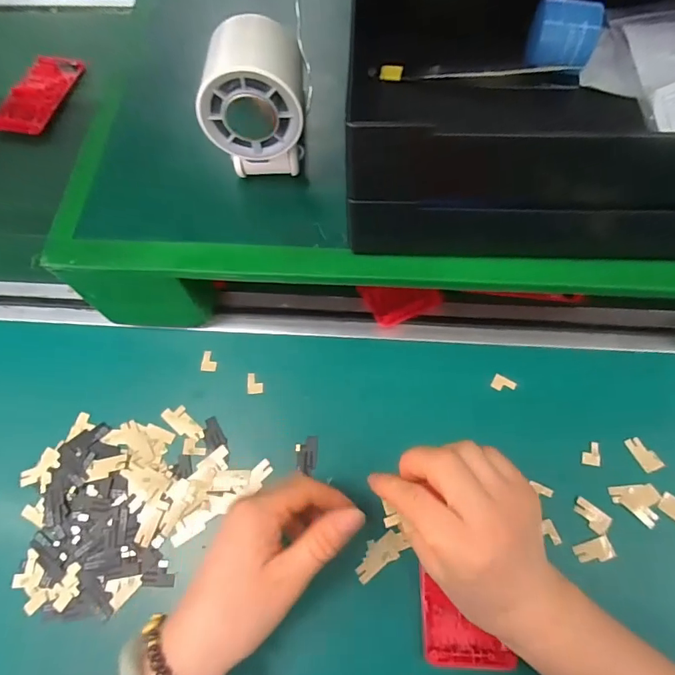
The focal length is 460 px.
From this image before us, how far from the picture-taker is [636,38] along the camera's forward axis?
0.282 m

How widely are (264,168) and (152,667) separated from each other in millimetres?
307

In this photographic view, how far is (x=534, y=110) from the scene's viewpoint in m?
0.290

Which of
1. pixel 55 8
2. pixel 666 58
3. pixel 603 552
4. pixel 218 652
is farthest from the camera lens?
pixel 55 8

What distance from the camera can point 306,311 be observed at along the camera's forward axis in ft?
1.449

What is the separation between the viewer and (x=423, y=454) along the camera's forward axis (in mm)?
254

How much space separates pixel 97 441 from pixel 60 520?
62mm

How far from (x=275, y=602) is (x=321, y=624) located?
108mm

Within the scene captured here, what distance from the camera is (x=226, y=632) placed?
24.0 centimetres

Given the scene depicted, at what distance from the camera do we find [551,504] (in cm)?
35.1

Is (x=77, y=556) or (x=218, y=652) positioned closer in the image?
(x=218, y=652)

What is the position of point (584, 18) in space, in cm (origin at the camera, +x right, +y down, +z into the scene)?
(14.0, -18.1, 26.1)

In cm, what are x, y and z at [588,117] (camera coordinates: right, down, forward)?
(15.2, -13.3, 27.8)

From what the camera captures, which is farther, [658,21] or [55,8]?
[55,8]

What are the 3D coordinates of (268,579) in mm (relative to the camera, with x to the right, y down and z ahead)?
(-37, 129, 246)

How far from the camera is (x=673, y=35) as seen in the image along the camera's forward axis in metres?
0.283

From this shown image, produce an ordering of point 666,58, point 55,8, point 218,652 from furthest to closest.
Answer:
1. point 55,8
2. point 666,58
3. point 218,652

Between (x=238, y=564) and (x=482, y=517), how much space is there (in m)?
0.132

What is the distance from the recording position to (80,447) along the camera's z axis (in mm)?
373

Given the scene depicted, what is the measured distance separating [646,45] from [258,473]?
0.389m

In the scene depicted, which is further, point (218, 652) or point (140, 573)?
point (140, 573)

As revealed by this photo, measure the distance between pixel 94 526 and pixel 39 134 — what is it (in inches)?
16.82

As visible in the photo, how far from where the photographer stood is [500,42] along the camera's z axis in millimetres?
316
